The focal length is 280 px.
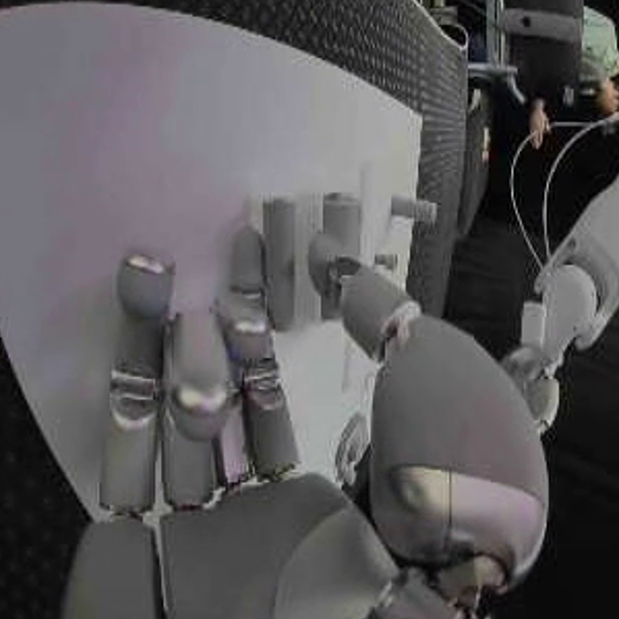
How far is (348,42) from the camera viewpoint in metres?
0.162

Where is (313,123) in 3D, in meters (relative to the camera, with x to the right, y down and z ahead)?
(0.003, -0.089, 0.151)

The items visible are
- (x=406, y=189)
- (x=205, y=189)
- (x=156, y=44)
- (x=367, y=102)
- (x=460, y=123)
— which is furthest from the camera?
(x=460, y=123)

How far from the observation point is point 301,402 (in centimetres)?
21.2

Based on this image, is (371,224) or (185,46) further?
(371,224)

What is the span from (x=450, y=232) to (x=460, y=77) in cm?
28.5

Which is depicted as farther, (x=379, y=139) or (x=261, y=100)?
(x=379, y=139)

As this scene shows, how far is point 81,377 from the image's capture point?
0.082 metres

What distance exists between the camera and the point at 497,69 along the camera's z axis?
32.29 inches

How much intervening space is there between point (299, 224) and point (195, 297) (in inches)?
2.83

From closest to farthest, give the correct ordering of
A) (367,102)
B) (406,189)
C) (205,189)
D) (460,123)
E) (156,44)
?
1. (156,44)
2. (205,189)
3. (367,102)
4. (406,189)
5. (460,123)

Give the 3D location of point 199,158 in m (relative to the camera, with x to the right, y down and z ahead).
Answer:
(-0.045, -0.050, 0.103)

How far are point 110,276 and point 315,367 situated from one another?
0.526ft

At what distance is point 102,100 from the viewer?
0.222 feet

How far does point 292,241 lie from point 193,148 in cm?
5.7

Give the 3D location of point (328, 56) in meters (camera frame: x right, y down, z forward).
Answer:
(0.013, -0.129, 0.149)

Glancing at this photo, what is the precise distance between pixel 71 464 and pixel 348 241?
162 mm

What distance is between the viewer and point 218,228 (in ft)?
0.391

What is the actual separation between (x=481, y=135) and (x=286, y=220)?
1669mm

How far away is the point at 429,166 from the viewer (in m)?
0.365

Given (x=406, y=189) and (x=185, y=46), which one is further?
(x=406, y=189)

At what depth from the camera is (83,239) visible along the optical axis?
0.075 metres

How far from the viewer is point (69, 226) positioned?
70 millimetres
